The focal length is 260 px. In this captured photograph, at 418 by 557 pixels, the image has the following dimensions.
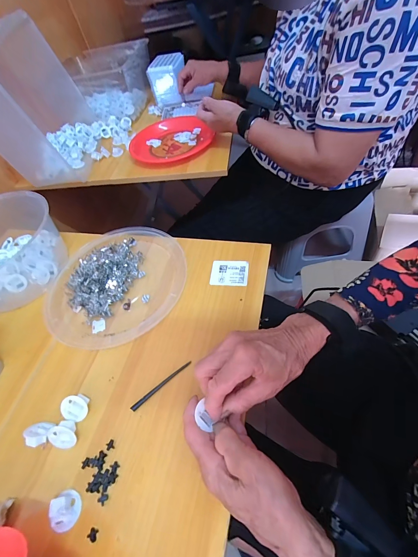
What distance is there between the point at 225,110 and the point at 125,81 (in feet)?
1.07

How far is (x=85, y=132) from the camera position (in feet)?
2.28

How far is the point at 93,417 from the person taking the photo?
0.31m

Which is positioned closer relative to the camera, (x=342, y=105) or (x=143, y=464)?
(x=143, y=464)

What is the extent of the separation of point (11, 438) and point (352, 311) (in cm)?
42.8

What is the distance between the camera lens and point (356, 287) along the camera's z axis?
29.6 centimetres

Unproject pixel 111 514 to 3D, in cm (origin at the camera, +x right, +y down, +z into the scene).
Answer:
(-9.8, 23.7, 26.2)

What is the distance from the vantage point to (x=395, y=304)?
28.0cm

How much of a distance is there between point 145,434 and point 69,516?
0.10 metres

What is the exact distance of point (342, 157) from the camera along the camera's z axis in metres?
0.47

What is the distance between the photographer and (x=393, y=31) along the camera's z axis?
0.34 metres

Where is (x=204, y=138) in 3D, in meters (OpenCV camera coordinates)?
(-0.011, -0.364, 0.674)

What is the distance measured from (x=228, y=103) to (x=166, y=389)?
555 mm

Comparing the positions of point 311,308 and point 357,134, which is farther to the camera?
point 357,134

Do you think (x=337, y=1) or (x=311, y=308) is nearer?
(x=311, y=308)

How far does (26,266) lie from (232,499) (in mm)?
476

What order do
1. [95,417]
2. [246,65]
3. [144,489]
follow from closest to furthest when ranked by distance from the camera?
[144,489] < [95,417] < [246,65]

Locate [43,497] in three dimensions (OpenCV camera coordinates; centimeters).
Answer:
(-17.6, 23.3, 27.7)

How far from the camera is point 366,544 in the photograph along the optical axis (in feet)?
0.70

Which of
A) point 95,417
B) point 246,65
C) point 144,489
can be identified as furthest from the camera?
point 246,65

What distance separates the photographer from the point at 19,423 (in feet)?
1.08

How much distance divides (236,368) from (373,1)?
48.5 centimetres

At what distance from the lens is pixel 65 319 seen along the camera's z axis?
1.312ft
